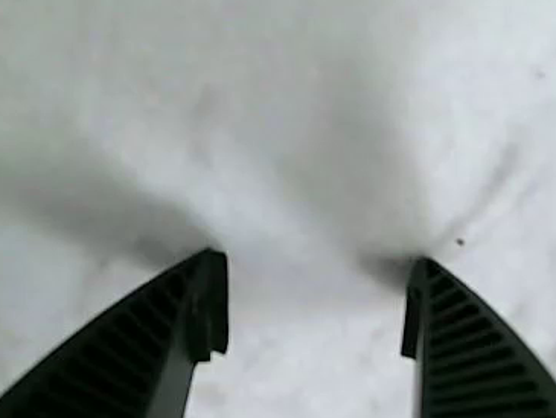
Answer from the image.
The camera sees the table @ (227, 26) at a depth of 3.8 inches.
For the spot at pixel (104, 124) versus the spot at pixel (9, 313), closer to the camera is the spot at pixel (104, 124).
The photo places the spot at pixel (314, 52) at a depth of 3.9 inches.
